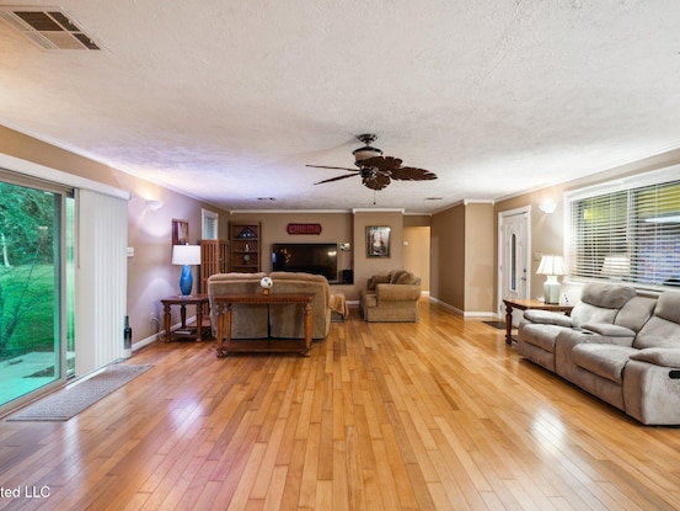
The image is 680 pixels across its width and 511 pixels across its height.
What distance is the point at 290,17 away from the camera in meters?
1.64

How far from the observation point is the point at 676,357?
109 inches

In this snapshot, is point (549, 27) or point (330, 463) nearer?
point (549, 27)

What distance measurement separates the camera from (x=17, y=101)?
2547 mm

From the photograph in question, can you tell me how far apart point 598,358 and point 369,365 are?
2271 mm

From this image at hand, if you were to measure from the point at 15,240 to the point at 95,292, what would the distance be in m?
0.90

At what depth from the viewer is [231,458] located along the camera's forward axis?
232 cm

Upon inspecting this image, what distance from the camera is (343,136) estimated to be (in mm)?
3317

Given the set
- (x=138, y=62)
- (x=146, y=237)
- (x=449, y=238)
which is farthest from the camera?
(x=449, y=238)

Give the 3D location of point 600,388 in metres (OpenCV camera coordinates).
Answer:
(2.34, 1.19, 3.19)

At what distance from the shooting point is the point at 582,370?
3415 mm

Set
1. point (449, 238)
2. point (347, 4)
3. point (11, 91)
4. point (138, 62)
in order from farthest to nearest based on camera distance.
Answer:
1. point (449, 238)
2. point (11, 91)
3. point (138, 62)
4. point (347, 4)

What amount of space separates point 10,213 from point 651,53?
4956 mm

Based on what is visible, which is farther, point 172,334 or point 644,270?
point 172,334

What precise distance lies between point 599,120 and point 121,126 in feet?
13.5

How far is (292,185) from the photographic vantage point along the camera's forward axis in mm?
5814

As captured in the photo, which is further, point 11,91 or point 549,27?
point 11,91

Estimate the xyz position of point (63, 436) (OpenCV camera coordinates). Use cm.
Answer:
(-207, 135, 260)

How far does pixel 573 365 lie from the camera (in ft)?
11.6

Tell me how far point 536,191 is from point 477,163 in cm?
225

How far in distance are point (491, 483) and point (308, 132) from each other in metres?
2.97

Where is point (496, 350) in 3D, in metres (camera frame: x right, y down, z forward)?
(2.19, 1.33, 4.96)

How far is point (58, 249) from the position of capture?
3.62 meters
